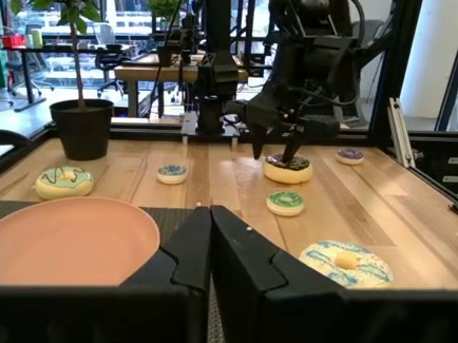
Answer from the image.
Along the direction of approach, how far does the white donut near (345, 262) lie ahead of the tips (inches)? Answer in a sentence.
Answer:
The white donut near (345, 262) lies ahead of the gripper tips, along the gripper axis, by 7.2 inches.
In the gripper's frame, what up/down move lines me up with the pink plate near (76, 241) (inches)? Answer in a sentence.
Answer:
The up/down offset of the pink plate near (76, 241) from the tool axis, in gripper coordinates, is 6.4 inches down.
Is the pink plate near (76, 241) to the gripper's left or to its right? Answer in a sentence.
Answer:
Measured against the claw, the pink plate near (76, 241) lies left.
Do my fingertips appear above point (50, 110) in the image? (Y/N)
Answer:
N.
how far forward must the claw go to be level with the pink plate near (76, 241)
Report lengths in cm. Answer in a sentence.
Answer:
The approach depth from the fingertips to the pink plate near (76, 241) is about 24.1 centimetres.
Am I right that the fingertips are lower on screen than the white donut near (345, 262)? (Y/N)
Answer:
N.
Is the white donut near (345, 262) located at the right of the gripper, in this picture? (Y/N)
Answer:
Y.
